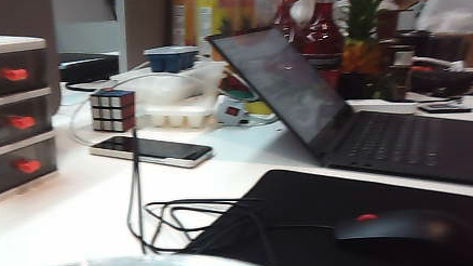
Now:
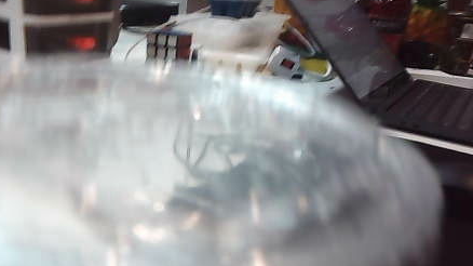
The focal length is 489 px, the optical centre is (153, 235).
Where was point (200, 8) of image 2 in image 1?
[139, 62]
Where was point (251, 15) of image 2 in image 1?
[190, 66]
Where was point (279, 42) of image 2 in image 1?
[220, 92]
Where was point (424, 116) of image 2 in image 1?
[373, 152]
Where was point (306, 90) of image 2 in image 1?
[253, 135]
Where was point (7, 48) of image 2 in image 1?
out of view
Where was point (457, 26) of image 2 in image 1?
[389, 55]
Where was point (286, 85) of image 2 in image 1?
[234, 133]
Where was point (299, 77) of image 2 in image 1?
[246, 122]
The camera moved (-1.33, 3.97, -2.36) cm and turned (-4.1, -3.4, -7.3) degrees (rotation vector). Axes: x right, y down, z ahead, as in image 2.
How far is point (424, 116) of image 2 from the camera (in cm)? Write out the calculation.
In image 1: (373, 152)
Lens distortion: small
Corrected for the turn = (373, 152) rotated by (4.1, 3.4, 7.3) degrees = (424, 144)
Parallax in y = 144 - 116 = 28 px
Pixels from centre = 144 - 235 = -91 px
Depth = (focal length · move down - pixels from centre · move ahead) / parallax = (489 · 3.97 - (-91) · (-2.36)) / 28 = (1941.33 - 214.76) / 28 = 1726.57 / 28 = 61.7 cm
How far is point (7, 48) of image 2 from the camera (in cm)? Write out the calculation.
In image 1: out of view, so can't triangulate
Depth ≈ 53.4 cm
